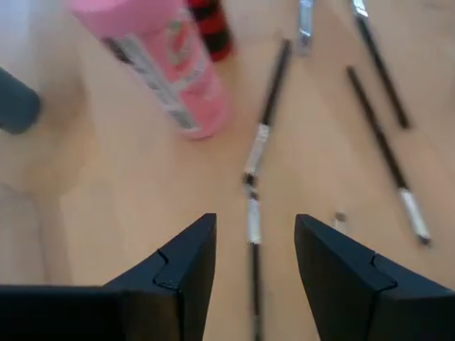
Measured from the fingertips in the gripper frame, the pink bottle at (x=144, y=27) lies 48 millimetres left, 70 millimetres up and 59 millimetres forward.
